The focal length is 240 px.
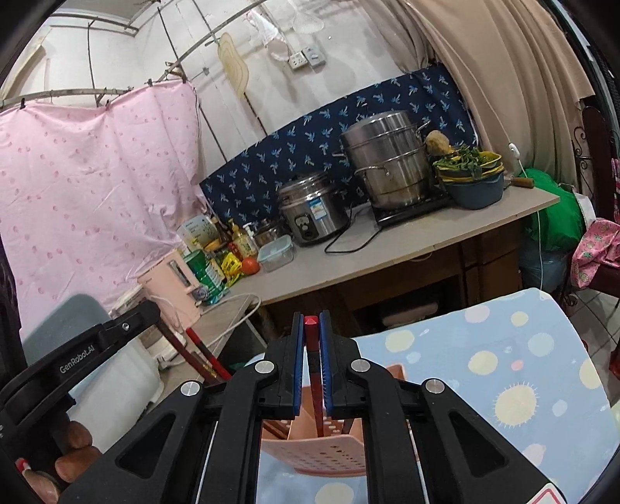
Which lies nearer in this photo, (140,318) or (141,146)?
(140,318)

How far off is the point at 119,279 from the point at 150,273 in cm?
17.8

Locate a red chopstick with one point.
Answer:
(315,384)

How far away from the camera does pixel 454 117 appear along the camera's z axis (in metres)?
0.78

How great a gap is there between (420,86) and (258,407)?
1.24 metres

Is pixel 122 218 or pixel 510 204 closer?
pixel 510 204

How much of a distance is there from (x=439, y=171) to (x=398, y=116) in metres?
0.22

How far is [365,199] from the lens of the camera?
1187 mm

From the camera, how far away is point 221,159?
124.4cm

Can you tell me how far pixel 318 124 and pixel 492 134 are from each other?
816 millimetres

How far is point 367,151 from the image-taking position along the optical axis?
0.71 meters

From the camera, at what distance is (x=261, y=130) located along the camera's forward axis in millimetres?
1146

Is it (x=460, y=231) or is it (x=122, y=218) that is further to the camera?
(x=122, y=218)

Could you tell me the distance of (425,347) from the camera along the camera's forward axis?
1.161 feet

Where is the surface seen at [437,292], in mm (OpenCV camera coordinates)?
(596, 151, 1026)

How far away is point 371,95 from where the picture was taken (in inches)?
35.12

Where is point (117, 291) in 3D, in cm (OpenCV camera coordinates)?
(-68.0, 10.8, 63.1)

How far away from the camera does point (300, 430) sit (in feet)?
0.75
